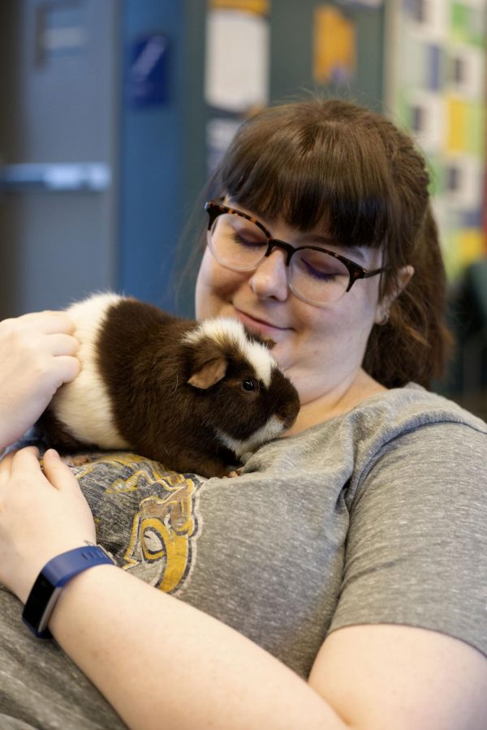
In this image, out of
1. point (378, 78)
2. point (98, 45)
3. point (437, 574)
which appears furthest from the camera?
point (378, 78)

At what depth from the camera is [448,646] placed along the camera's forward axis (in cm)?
97

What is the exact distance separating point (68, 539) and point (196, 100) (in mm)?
2724

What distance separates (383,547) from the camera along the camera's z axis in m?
1.08

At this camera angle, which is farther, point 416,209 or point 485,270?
point 485,270

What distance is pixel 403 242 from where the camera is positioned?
150cm

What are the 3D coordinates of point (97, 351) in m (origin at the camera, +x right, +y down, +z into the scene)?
(-0.26, -0.02, 1.46)

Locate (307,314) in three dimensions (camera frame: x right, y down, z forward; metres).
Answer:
(0.11, -0.09, 1.44)

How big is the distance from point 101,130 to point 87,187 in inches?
10.0

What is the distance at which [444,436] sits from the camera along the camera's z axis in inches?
48.7

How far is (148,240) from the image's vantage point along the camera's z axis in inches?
139

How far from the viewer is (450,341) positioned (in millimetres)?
1833

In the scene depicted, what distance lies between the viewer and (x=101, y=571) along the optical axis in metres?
1.04

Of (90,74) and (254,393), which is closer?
(254,393)

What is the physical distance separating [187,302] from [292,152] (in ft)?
5.21

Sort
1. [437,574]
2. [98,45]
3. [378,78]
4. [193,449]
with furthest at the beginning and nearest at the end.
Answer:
[378,78]
[98,45]
[193,449]
[437,574]

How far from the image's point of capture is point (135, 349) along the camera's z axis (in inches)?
57.8

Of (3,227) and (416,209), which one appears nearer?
(416,209)

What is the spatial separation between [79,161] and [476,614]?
3.03 meters

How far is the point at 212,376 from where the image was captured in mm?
1386

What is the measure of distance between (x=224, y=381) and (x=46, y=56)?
8.95ft

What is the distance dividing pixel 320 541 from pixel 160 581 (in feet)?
0.73

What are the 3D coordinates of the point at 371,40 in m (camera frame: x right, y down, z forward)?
(0.72, -1.84, 4.66)
